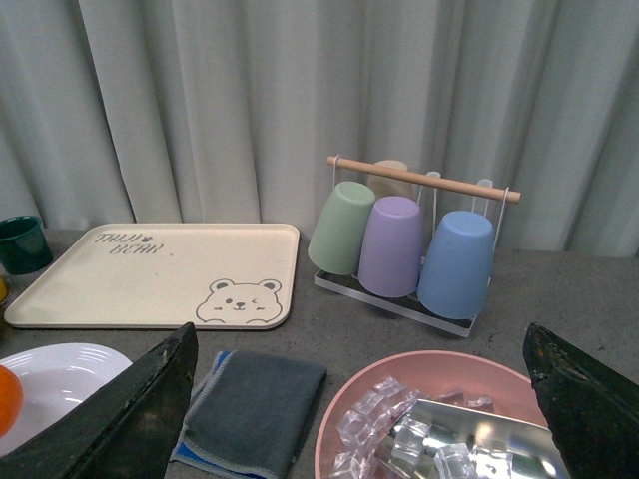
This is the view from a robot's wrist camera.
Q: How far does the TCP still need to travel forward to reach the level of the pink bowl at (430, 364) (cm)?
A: It's 17.1 cm.
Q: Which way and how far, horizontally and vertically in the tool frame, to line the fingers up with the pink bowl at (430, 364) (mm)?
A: Shift 88 mm right and 194 mm down.
